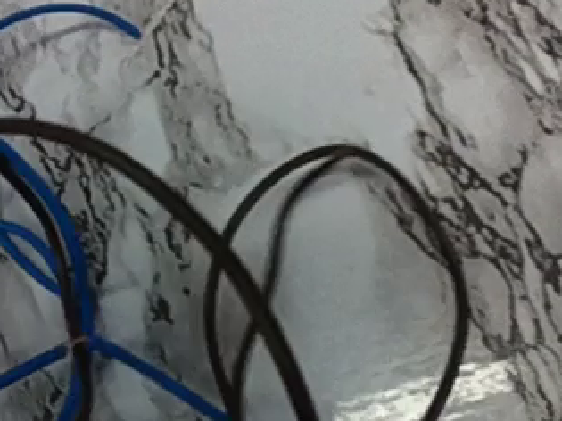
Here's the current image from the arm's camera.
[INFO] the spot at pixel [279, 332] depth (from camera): 4.1 inches.
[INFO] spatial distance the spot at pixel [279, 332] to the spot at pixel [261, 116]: 1.6 inches.
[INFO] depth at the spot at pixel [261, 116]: 4.6 inches.
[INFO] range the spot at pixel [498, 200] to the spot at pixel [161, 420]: 2.9 inches.
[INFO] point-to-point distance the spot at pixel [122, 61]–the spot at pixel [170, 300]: 2.0 inches.
